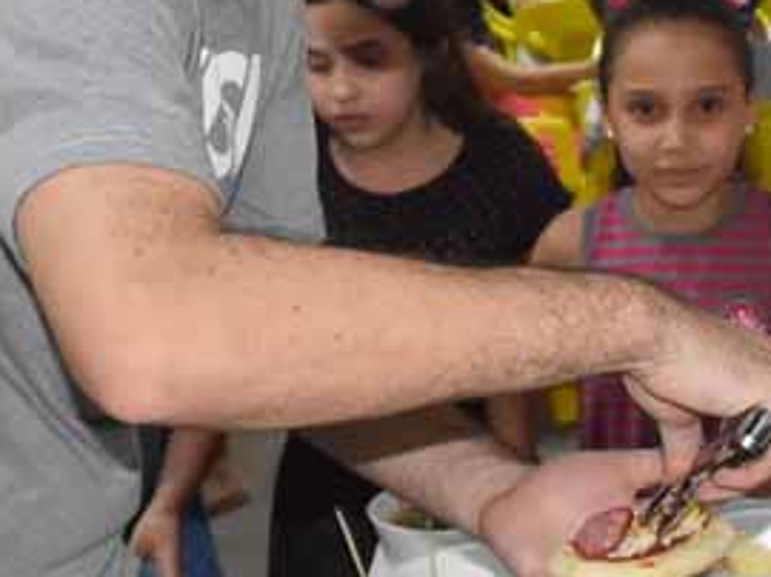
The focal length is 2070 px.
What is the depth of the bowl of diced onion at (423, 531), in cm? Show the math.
Endpoints: (373, 497), (461, 545)
Actual size ≈ 11.8 cm
Apparent size = √((461 − 373)² + (545 − 497)²) = 100 px
Depth = focal length × actual size / apparent size = 2070 × 11.8 / 100 = 244.3 cm
